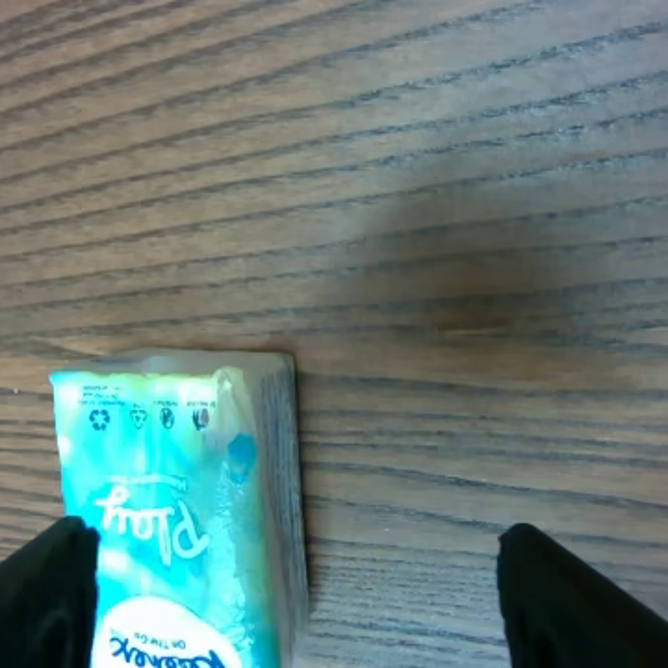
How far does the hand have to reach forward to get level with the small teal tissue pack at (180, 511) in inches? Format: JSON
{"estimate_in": 0.9}
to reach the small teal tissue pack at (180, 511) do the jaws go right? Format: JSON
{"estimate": false}
